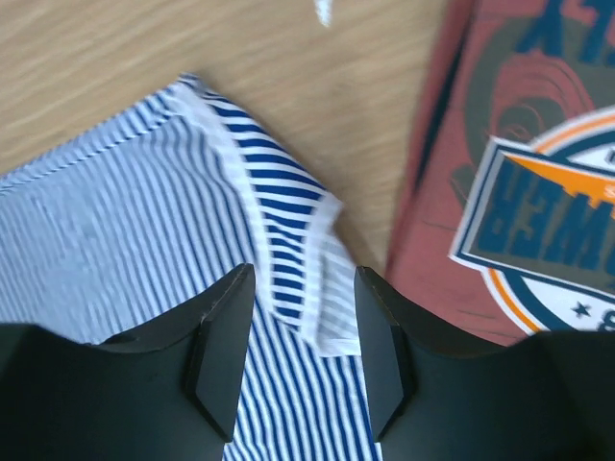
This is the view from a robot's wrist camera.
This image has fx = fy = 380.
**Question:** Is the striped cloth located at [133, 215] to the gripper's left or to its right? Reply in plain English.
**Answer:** That's left.

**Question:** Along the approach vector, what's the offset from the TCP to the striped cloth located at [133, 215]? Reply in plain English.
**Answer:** Still 4.4 inches.

